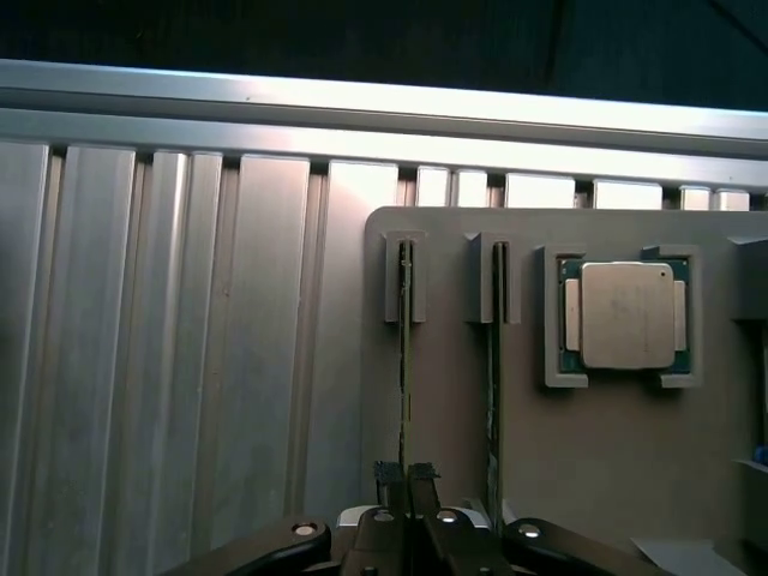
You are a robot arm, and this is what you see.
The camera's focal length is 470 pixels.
(1) depth of the square silver processor
[inches] Return JSON.
Solution: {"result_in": 7.4}
(2) narrower than 0.9 inches, the square silver processor? Return JSON.
Solution: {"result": false}
